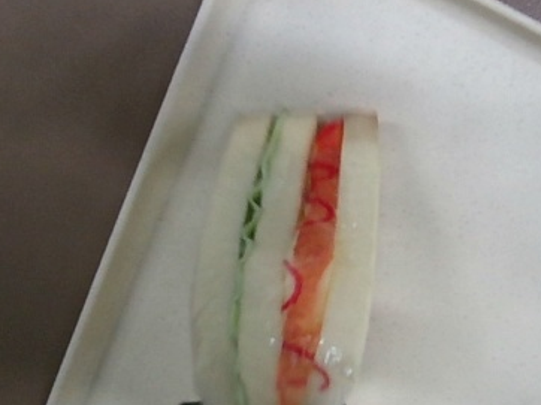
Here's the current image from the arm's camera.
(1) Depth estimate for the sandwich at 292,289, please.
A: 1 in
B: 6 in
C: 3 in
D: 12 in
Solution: B
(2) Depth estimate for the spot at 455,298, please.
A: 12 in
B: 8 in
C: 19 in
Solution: B
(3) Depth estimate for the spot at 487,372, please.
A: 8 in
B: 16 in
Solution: A
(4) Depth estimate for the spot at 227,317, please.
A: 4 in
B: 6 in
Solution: B
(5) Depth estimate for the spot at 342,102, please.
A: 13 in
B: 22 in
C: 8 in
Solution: C
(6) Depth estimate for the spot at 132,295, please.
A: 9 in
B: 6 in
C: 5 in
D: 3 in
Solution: A
